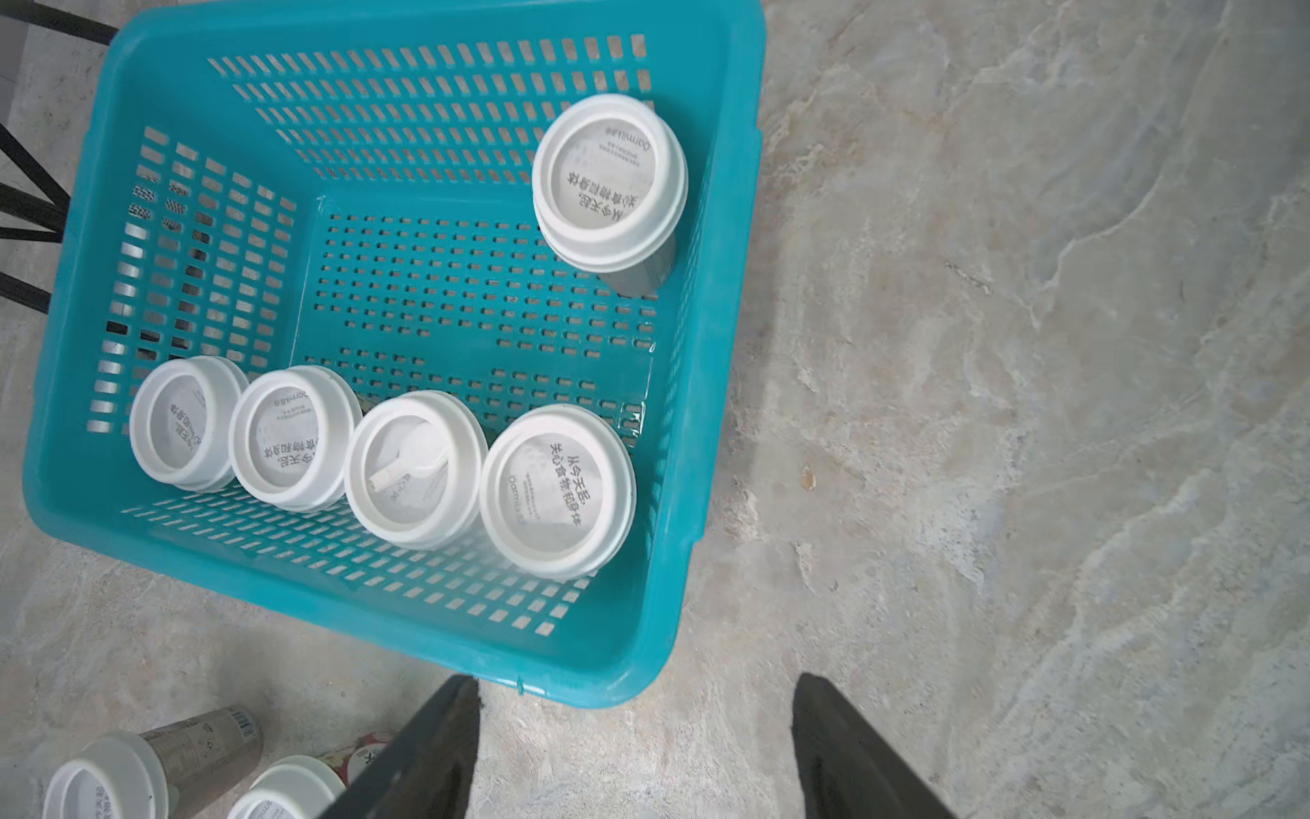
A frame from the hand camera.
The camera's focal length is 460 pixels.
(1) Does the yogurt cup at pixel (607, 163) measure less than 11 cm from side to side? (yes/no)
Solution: Yes
